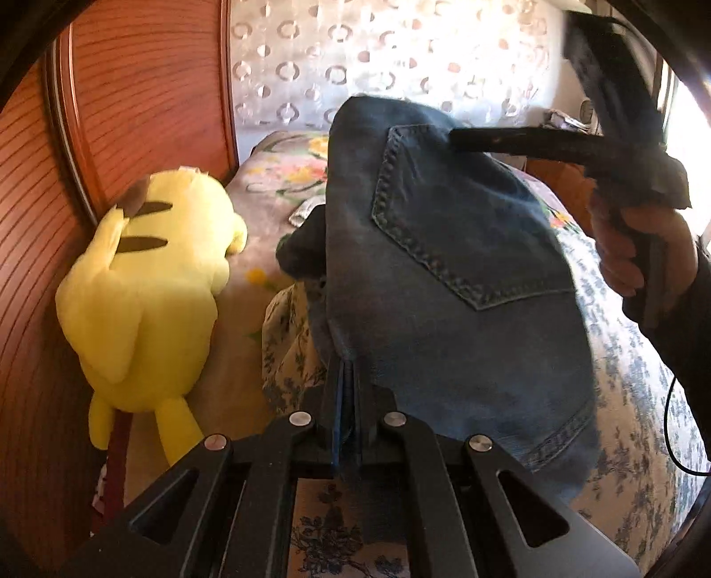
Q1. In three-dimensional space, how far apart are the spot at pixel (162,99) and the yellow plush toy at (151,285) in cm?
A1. Around 47.5 cm

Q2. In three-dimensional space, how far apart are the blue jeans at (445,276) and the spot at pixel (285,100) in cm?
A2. Around 180.5 cm

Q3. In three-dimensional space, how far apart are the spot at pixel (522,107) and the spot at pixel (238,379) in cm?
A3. Around 222.4 cm

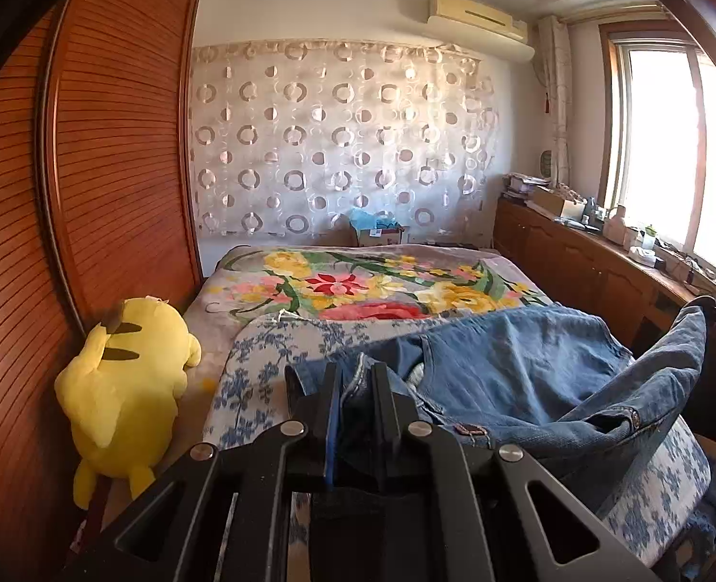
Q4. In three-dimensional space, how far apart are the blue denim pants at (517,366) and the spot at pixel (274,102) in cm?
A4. Around 189.9 cm

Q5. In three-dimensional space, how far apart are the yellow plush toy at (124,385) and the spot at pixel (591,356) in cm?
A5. Around 73.5 cm

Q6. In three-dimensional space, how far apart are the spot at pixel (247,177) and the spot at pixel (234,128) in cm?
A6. Around 35.3 cm

